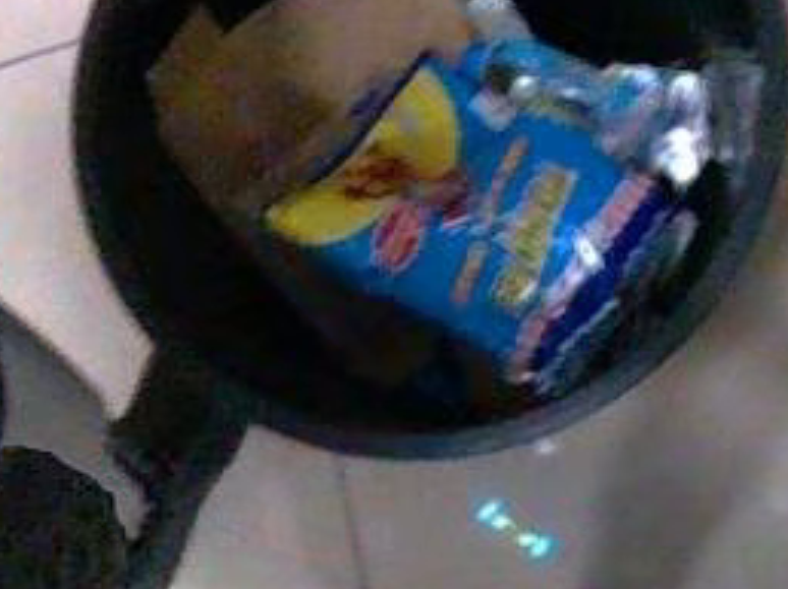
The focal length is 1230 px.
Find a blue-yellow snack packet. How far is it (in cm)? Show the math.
Pixel: (481, 215)
Opposite edges: (356, 139), (622, 300)
Size in pixels = √((622 - 356)² + (300 - 139)²) = 311 px
Physical size ≈ 13.7 cm
Distance from the camera = focal length · physical size / size in pixels = 1230 · 13.7 / 311 = 54.2 cm
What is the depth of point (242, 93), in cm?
54.4
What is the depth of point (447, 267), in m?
0.514
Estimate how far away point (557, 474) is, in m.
0.629
